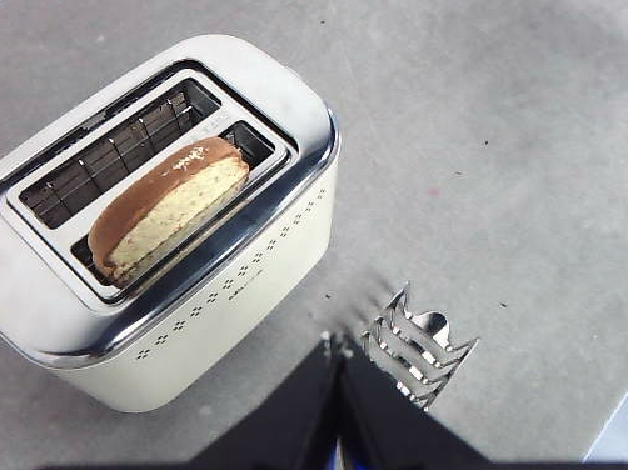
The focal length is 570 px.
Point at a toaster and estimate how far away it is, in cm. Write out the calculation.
Location: (131, 344)
Opposite edges: (10, 344), (307, 87)
Size in pixels = √((307 − 10)² + (344 − 87)²) = 393 px
Real size ≈ 24.9 cm
Depth = focal length × real size ÷ size in pixels = 570 × 24.9 ÷ 393 = 36.1 cm
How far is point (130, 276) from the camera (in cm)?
33.2
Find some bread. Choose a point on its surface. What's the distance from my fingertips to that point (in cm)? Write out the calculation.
Where the fingertips would meet: at (336, 354), depth ≈ 13.3 cm
Bread: at (187, 188), depth ≈ 31.5 cm
Forward = object depth − fingertip depth = 31.5 − 13.3 = 18.2 cm
Right of the fingertips ≈ -8.3 cm
Down from the fingertips ≈ -5.5 cm
Total distance = √(forward² + right² + down²) = √(18.2² + (-8.3)² + (-5.5)²) = 20.7 cm
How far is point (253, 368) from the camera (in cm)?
49.3
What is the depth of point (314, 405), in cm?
9.6
